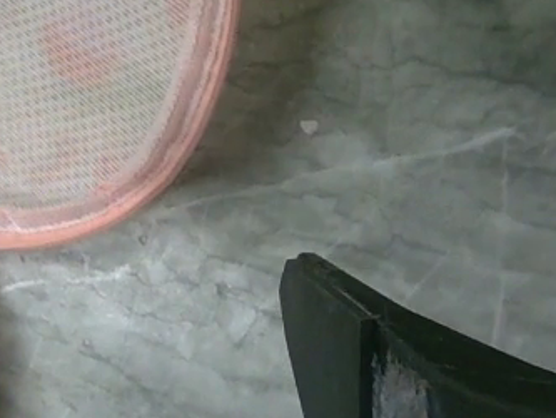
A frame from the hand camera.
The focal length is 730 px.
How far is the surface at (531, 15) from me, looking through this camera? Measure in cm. Somewhere near 17.7 cm.
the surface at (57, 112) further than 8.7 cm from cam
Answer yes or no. yes
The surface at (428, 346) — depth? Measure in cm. Looks like 9.8 cm.
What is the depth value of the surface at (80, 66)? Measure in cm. I'd estimate 19.9 cm.
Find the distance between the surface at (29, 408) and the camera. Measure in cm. Roughly 22.3 cm.
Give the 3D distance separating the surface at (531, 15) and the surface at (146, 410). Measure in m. 0.146 m
